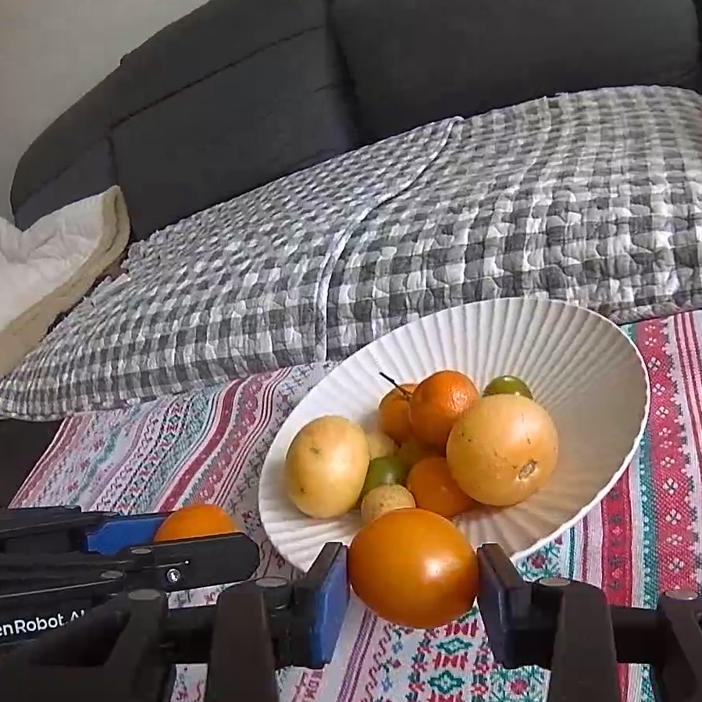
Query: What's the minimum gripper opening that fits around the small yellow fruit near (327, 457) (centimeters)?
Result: 4.0 cm
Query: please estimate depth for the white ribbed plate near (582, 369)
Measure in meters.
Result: 0.300 m
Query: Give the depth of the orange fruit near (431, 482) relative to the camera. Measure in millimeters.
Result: 271 mm
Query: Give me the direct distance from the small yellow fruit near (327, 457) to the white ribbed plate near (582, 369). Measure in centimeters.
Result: 14.1 cm
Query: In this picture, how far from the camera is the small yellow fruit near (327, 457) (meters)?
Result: 0.272 m
